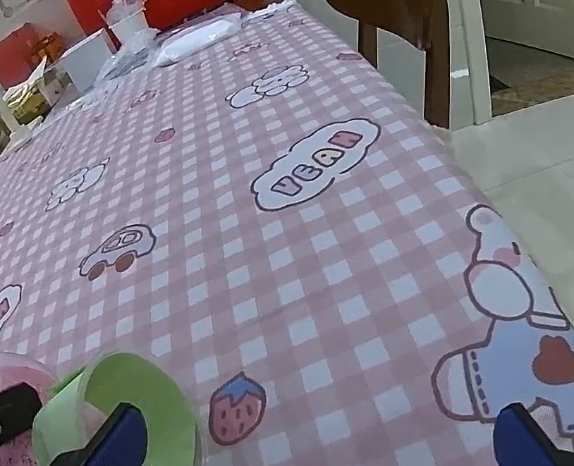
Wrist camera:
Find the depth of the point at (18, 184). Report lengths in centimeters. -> 50.8
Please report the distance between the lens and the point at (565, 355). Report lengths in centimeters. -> 13.5
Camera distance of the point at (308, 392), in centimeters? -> 16.6
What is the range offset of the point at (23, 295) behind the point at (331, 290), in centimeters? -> 10.2
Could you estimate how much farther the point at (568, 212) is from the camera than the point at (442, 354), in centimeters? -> 90.5
